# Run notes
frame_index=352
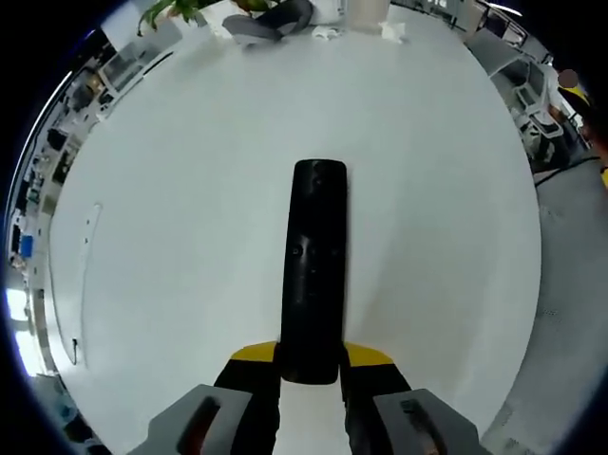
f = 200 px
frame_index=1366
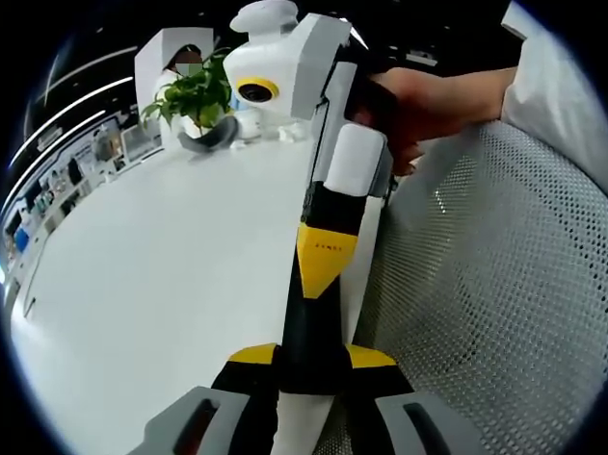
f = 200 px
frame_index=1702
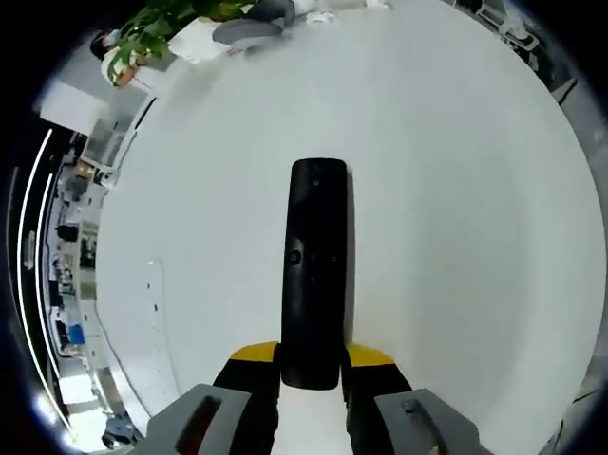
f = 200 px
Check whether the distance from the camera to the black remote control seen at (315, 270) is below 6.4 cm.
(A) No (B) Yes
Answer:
A
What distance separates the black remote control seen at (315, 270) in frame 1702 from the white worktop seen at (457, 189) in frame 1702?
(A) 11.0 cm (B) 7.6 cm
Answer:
A
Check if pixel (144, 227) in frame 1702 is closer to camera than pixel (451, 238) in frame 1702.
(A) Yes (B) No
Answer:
B
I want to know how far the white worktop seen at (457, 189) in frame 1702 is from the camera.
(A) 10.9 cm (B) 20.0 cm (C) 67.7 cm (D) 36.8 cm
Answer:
A
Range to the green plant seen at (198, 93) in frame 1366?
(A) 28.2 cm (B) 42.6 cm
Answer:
B
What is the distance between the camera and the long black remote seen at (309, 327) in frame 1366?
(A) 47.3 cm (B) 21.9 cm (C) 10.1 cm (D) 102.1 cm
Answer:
C
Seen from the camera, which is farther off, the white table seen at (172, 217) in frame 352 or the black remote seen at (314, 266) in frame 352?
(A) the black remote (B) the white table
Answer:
B
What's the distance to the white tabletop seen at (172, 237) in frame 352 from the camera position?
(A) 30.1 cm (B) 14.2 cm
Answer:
B
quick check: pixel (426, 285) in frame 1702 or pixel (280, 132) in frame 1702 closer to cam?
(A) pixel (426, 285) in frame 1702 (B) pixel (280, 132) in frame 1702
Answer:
A
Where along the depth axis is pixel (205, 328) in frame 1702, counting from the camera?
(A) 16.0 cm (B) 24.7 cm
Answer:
A
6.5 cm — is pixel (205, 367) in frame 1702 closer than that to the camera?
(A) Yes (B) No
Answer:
B
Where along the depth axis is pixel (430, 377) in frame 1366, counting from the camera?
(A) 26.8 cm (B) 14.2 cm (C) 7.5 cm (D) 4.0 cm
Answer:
C
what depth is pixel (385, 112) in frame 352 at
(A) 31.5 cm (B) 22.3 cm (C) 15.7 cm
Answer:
C
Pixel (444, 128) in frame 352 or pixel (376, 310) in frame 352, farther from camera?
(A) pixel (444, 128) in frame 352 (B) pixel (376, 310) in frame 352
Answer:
A
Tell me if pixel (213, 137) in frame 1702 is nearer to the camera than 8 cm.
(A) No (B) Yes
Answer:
A
